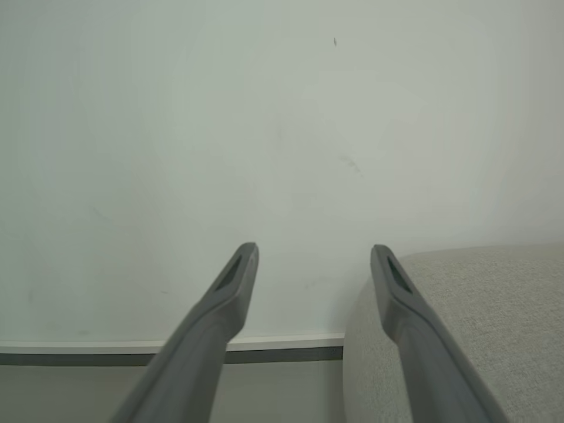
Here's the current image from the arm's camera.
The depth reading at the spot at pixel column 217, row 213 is 49.7 centimetres.
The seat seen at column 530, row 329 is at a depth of 19.8 centimetres.
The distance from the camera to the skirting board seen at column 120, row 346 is 61.5 centimetres.
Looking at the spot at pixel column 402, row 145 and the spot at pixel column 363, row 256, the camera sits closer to the spot at pixel column 402, row 145.
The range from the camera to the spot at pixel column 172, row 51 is 41.5 centimetres.
